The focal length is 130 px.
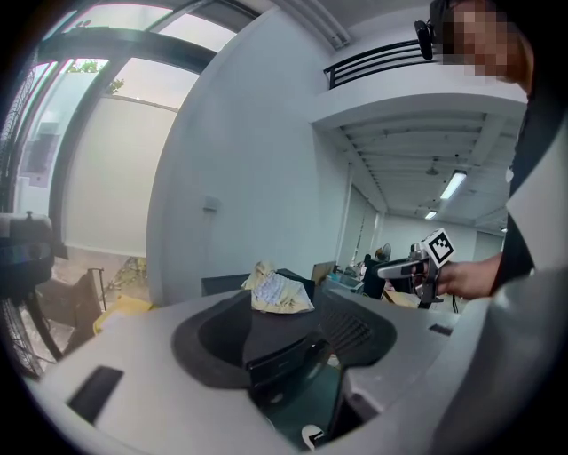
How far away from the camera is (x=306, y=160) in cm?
134.5

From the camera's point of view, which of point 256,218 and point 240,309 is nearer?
point 240,309

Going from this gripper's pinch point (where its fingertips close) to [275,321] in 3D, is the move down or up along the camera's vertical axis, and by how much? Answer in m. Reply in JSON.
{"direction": "down", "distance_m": 0.292}

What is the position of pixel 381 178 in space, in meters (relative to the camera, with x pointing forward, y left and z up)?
(2.731, -2.365, 1.178)

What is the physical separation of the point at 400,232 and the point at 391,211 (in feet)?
3.10

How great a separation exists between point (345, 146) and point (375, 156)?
0.76m

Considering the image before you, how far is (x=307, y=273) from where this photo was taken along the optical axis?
65.50 inches

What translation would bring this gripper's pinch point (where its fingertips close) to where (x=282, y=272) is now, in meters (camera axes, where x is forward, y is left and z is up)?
(0.795, 0.017, -0.268)

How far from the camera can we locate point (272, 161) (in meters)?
1.06

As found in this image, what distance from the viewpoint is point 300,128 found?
121.6 cm

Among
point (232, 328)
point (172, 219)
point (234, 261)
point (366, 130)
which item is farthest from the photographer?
point (366, 130)

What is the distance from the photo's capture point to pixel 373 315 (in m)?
0.05

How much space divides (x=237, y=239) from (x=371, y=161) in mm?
2757

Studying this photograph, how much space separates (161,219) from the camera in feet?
2.04

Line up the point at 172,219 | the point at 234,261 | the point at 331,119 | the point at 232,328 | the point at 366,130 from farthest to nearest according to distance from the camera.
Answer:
the point at 366,130, the point at 331,119, the point at 234,261, the point at 172,219, the point at 232,328

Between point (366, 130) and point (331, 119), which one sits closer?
point (331, 119)

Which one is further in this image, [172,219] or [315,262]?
[315,262]

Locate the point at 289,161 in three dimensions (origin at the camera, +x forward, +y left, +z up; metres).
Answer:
(1.191, -0.054, 0.619)

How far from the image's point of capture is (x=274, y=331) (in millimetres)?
377

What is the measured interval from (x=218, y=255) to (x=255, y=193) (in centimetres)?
53.9

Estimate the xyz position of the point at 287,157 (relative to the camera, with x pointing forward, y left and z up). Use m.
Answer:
(1.172, -0.037, 0.646)

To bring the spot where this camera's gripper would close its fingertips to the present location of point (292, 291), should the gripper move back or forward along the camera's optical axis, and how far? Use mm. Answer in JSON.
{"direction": "forward", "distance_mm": 492}

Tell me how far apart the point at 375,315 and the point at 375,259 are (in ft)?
10.82

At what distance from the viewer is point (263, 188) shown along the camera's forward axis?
3.460ft

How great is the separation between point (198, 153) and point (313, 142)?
4.042ft

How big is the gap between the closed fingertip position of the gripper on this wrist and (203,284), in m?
0.63

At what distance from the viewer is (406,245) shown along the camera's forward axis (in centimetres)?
397.5
